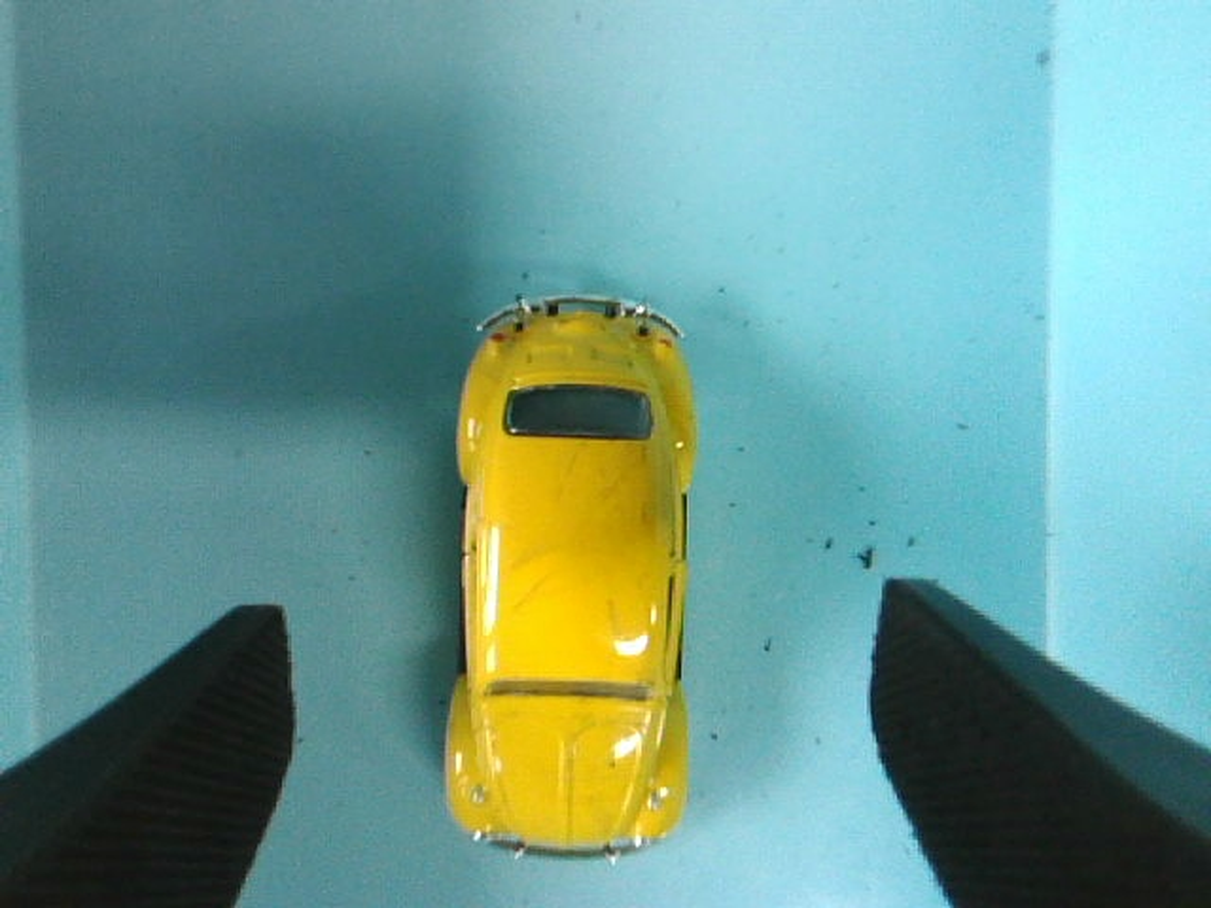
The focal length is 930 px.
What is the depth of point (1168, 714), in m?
0.20
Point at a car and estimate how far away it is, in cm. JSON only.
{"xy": [578, 424], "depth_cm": 16.2}
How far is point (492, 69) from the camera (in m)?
0.20
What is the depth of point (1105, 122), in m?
0.20
